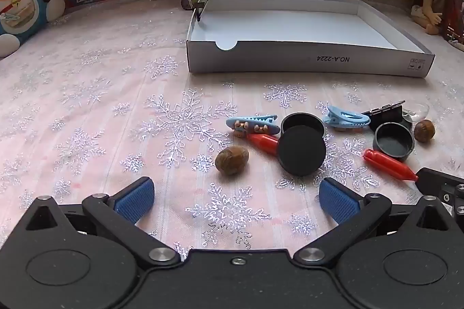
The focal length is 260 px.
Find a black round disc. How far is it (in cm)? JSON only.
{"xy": [301, 149], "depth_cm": 16.4}
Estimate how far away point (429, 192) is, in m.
0.130
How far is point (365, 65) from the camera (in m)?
0.252
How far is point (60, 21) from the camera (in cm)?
42.5
